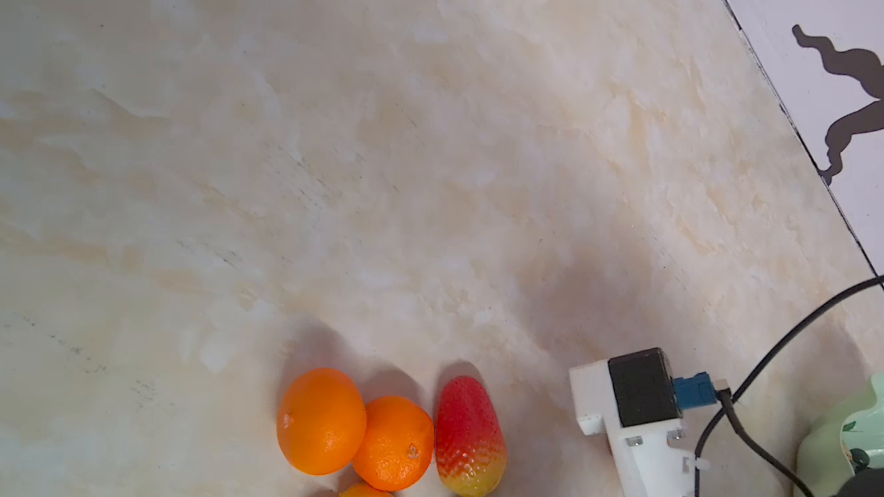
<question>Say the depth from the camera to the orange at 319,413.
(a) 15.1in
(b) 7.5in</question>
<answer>b</answer>
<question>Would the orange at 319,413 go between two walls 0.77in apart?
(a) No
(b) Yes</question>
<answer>a</answer>
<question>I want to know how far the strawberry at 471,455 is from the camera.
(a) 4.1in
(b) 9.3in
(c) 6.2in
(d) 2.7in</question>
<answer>b</answer>
